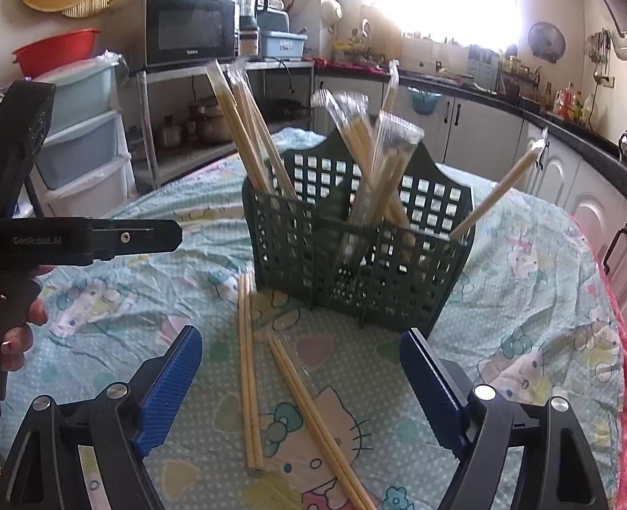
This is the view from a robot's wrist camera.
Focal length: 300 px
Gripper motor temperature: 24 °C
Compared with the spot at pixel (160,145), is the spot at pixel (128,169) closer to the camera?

Yes.

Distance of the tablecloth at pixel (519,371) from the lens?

Approximately 0.202 metres.

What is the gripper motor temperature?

24 °C

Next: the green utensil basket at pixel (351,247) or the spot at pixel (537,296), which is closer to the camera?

The green utensil basket at pixel (351,247).

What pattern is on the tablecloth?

It has cartoon cat faces, hearts and flowers on a pale blue-green background.

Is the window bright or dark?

Bright

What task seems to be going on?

Chopsticks seem to be getting sorted into or out of a divided basket.

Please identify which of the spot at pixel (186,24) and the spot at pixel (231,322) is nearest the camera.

The spot at pixel (231,322).

